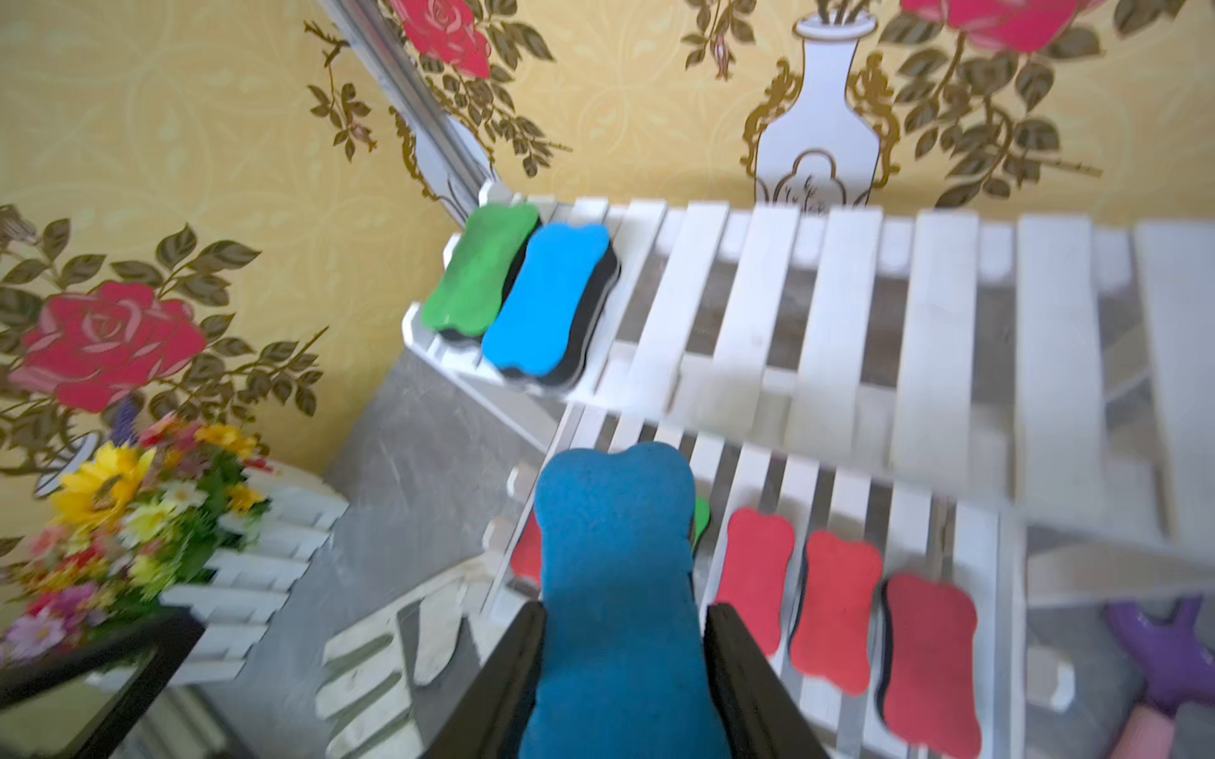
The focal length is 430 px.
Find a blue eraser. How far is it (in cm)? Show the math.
Pixel: (538, 338)
Opposite edges: (523, 377), (581, 227)
Span in the image = √((581 − 523)² + (377 − 227)²) = 161 px
Real span ≈ 7.0 cm
Distance from the camera = focal length × real span ÷ span in the image = 430 × 7.0 ÷ 161 = 18.7 cm
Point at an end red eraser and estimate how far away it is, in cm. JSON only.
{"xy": [829, 646], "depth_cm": 22.0}
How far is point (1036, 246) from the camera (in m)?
0.151
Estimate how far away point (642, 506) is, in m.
0.100
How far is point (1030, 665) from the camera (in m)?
0.195
